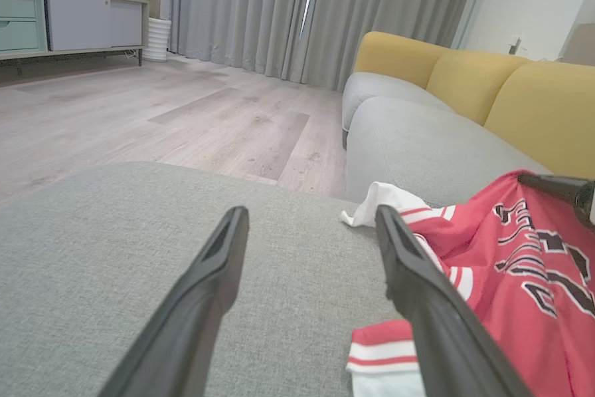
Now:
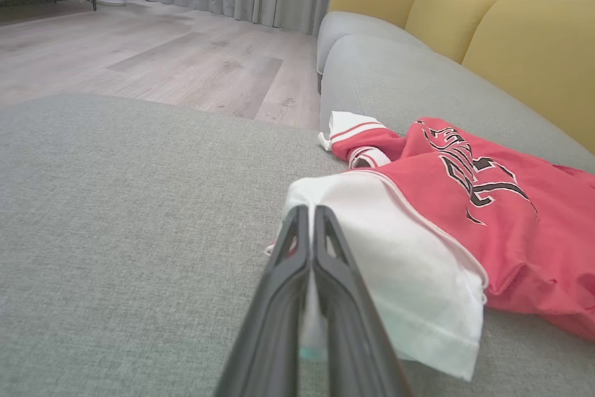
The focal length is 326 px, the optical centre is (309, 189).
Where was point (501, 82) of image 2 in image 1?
[525, 146]
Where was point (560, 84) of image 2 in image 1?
[586, 151]
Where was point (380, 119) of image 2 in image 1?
[413, 190]
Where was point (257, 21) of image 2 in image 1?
[286, 78]
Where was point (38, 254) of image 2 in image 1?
[124, 335]
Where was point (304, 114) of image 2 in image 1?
[329, 169]
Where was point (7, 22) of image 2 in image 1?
[62, 74]
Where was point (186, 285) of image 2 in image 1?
[254, 373]
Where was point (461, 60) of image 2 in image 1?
[483, 121]
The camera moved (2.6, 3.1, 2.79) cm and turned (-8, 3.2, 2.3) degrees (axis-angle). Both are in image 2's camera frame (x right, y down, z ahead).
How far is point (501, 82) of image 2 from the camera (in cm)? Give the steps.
Match in image 1: (525, 146)
Lens distortion: small
Without the rotation = (525, 146) rotated by (8, -3.2, -2.3) degrees = (503, 93)
Parallax in y = 93 - 82 = 11 px
Pixels from centre = 93 - 189 = -96 px
Depth = (focal length * move down - pixels from centre * move ahead) / parallax = (326 * 3.1 - (-96) * 2.79) / 11 = (1010.6 - (-267.84)) / 11 = 1278.44 / 11 = 116.2 cm
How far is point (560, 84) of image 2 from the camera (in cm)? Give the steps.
Match in image 1: (586, 151)
Lens distortion: too large to triangulate
Depth by eye ≈ 88.1 cm
